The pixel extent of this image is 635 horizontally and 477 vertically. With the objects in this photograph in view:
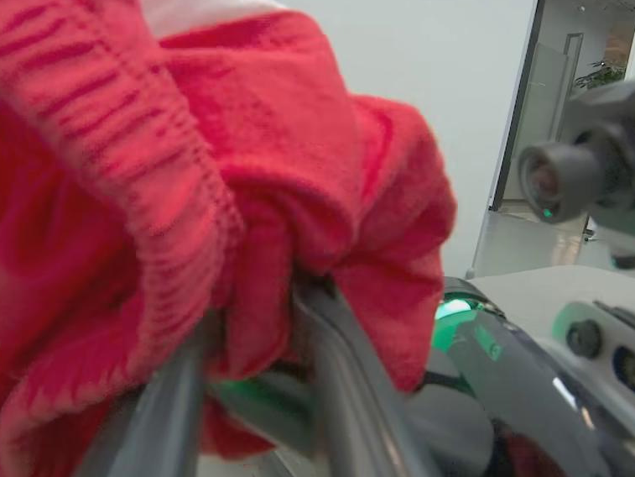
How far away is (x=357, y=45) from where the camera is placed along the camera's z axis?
0.96 meters

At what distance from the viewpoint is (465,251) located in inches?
56.98

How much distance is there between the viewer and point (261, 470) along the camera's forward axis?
31.36 inches

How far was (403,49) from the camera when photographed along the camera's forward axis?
3.481ft

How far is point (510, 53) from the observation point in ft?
4.46

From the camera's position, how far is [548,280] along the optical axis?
1.00 metres

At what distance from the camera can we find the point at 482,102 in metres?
1.33

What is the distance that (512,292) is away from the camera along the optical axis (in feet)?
2.88
